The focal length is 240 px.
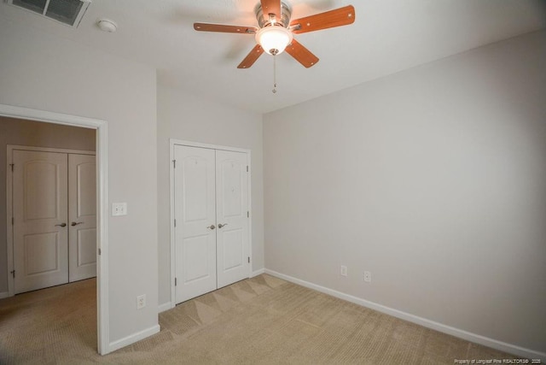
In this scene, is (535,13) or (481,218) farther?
(481,218)

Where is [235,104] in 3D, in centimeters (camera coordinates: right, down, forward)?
(-58, -118, 359)

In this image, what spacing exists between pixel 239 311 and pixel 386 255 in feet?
6.06

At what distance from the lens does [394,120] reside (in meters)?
2.67

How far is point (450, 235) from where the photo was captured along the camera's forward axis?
7.61 ft

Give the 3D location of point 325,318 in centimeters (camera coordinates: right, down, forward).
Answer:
(58, 151, 263)

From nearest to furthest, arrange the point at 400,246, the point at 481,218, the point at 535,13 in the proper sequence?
1. the point at 535,13
2. the point at 481,218
3. the point at 400,246

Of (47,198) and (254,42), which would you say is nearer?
(254,42)

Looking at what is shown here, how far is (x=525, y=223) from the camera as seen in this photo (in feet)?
6.52

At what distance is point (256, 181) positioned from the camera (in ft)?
13.2

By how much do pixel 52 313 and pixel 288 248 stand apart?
119 inches

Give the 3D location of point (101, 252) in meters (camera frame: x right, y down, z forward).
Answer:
(-1.52, 0.62, 2.09)

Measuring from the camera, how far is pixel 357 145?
2965 mm

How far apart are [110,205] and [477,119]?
136 inches

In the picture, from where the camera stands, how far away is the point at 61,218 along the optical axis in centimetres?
368

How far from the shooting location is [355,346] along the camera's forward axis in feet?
7.12

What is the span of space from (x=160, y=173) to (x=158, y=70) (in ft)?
3.81

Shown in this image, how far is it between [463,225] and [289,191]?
7.04 ft

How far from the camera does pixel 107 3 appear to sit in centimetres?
161

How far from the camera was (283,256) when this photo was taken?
3.79m

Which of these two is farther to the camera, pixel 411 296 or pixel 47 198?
pixel 47 198

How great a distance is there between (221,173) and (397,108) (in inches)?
96.0

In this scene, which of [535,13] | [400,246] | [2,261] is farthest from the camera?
[2,261]
